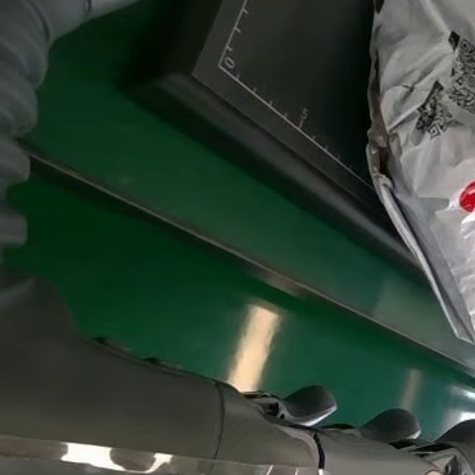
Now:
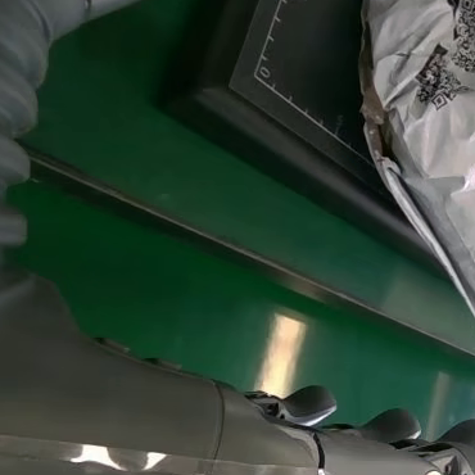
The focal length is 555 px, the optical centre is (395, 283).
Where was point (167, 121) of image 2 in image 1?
[131, 105]
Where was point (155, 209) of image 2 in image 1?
[115, 192]
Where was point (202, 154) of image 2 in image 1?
[165, 140]
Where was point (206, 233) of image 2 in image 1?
[166, 217]
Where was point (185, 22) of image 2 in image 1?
[154, 9]
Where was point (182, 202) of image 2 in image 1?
[143, 186]
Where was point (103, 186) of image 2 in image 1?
[62, 166]
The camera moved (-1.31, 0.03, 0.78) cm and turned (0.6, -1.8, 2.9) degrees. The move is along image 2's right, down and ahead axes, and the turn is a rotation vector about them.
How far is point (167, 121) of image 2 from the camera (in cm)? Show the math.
In image 1: (131, 105)
Lens distortion: small
Corrected for the turn = (131, 105) rotated by (-0.6, 1.8, -2.9) degrees = (145, 127)
Disparity in x = 145 - 167 = -22 px
Pixels from centre = 145 - 395 = -250 px
Depth = (focal length × move right - pixels from centre × move ahead) / disparity = (555 × (-1.31) - (-250) × 0.78) / (-22) = (-727.05 - (-195)) / (-22) = -532.05 / (-22) = 24.2 cm
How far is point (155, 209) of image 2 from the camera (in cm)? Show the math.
In image 1: (115, 192)
Lens distortion: small
Corrected for the turn = (115, 192) rotated by (-0.6, 1.8, -2.9) degrees = (133, 213)
Disparity in x = 133 - 155 = -22 px
Pixels from centre = 133 - 395 = -262 px
Depth = (focal length × move right - pixels from centre × move ahead) / disparity = (555 × (-1.31) - (-262) × 0.78) / (-22) = (-727.05 - (-204.36)) / (-22) = -522.69 / (-22) = 23.8 cm
